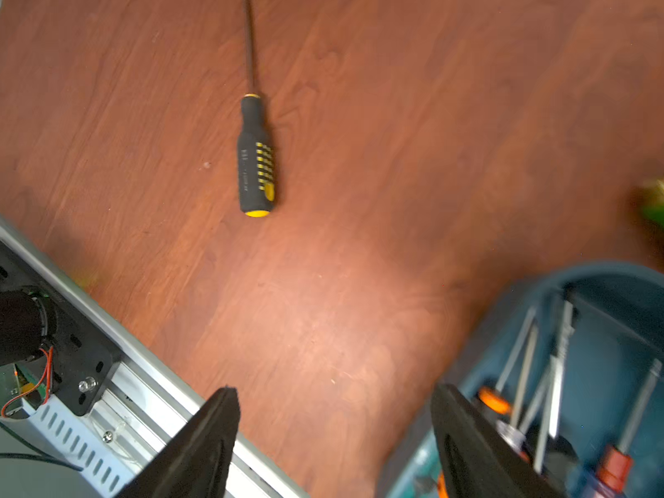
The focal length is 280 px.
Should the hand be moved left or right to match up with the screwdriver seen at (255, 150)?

left

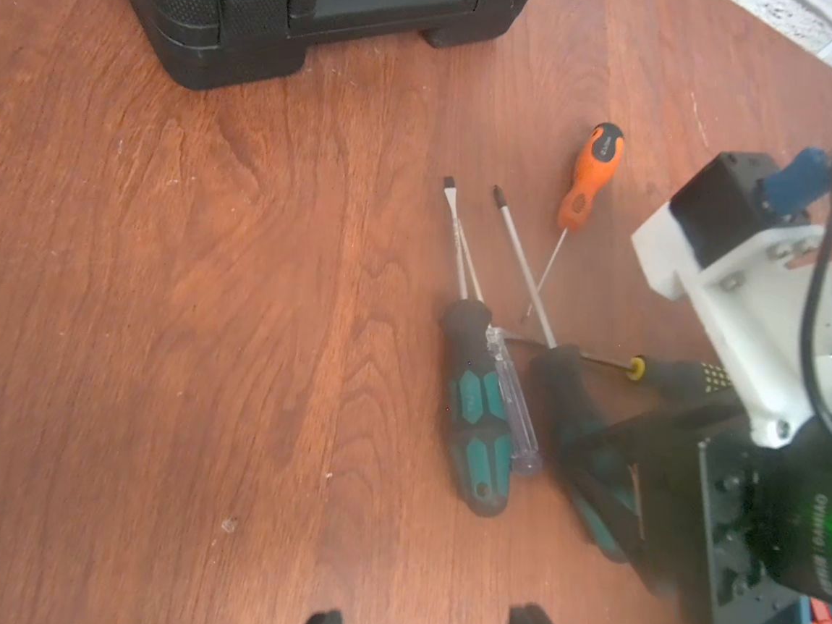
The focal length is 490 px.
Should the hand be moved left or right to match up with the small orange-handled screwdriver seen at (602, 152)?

right

